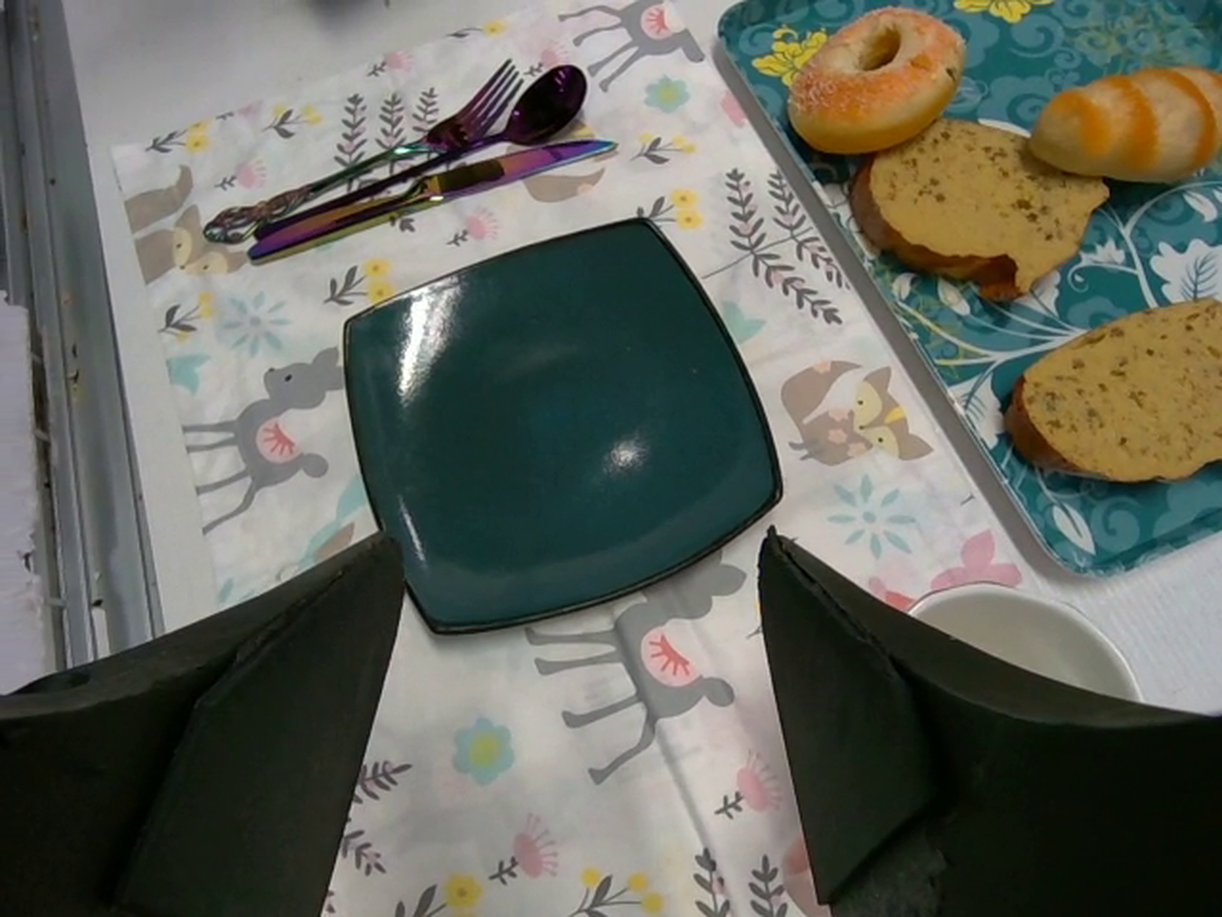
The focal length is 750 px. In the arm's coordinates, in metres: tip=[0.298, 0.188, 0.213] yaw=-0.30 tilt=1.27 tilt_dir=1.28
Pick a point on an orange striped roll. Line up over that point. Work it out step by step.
Orange striped roll: at (1148, 125)
Going straight down, the gripper lands at: (615, 673)
Error right in the picture: about 0.255 m
Error up in the picture: about 0.244 m
Picture right, in the arm's axes = (cos(yaw), sin(yaw)) = (cos(-0.30), sin(-0.30)) = (0.955, -0.296)
Picture up, in the arm's axes = (-sin(yaw), cos(yaw)) = (0.296, 0.955)
Move = error right * picture right + error up * picture up = 0.255 * (0.955, -0.296) + 0.244 * (0.296, 0.955) = (0.316, 0.158) m
Goal = tip + move = (0.298, 0.188) + (0.316, 0.158) = (0.614, 0.346) m
Length of the move = sqrt(0.316^2 + 0.158^2) = 0.353 m
Lined up already (within 0.02 m)? 0.353 >= 0.02, so no
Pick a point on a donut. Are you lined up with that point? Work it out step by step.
Donut: at (881, 81)
Going straight down, the gripper lands at: (615, 673)
Error right in the picture: about 0.132 m
Error up in the picture: about 0.274 m
Picture right, in the arm's axes = (cos(yaw), sin(yaw)) = (cos(-0.30), sin(-0.30)) = (0.955, -0.296)
Picture up, in the arm's axes = (-sin(yaw), cos(yaw)) = (0.296, 0.955)
Move = error right * picture right + error up * picture up = 0.132 * (0.955, -0.296) + 0.274 * (0.296, 0.955) = (0.207, 0.223) m
Goal = tip + move = (0.298, 0.188) + (0.207, 0.223) = (0.505, 0.411) m
Length of the move = sqrt(0.207^2 + 0.223^2) = 0.304 m
Lined up (within 0.02 m)? 0.304 >= 0.02, so no
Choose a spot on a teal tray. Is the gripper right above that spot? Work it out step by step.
Teal tray: at (1152, 247)
Going straight down, the gripper lands at: (615, 673)
Error right in the picture: about 0.280 m
Error up in the picture: about 0.213 m
Picture right, in the arm's axes = (cos(yaw), sin(yaw)) = (cos(-0.30), sin(-0.30)) = (0.955, -0.296)
Picture up, in the arm's axes = (-sin(yaw), cos(yaw)) = (0.296, 0.955)
Move = error right * picture right + error up * picture up = 0.280 * (0.955, -0.296) + 0.213 * (0.296, 0.955) = (0.330, 0.121) m
Goal = tip + move = (0.298, 0.188) + (0.330, 0.121) = (0.628, 0.309) m
Length of the move = sqrt(0.330^2 + 0.121^2) = 0.351 m
Lined up (within 0.02 m)? 0.351 >= 0.02, so no
